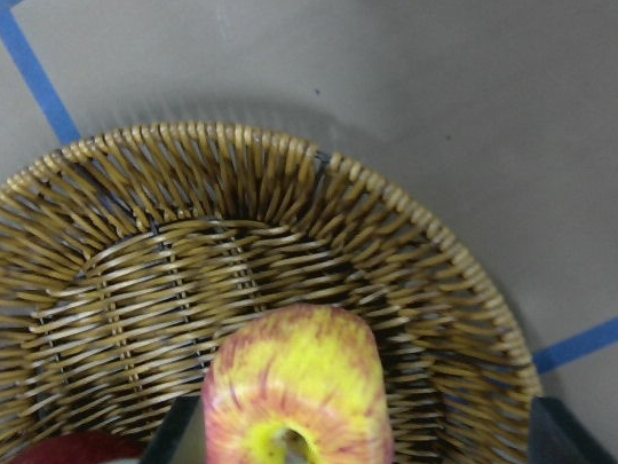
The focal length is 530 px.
- farther of the apple at (x=298, y=422) and the spot at pixel (x=502, y=209): the spot at pixel (x=502, y=209)
- camera range to the spot at pixel (x=220, y=127): 17.6cm
- distance from camera to the spot at pixel (x=530, y=438): 14.4cm
- the spot at pixel (x=129, y=398) depth from viewpoint: 22.9cm
- estimated depth of the spot at pixel (x=302, y=62): 21.2cm
- viewer distance to the spot at pixel (x=29, y=431): 23.3cm
- the spot at pixel (x=115, y=77) z distance from camera: 21.9cm
- distance from the spot at pixel (x=220, y=127) to the apple at (x=298, y=422): 9.7cm
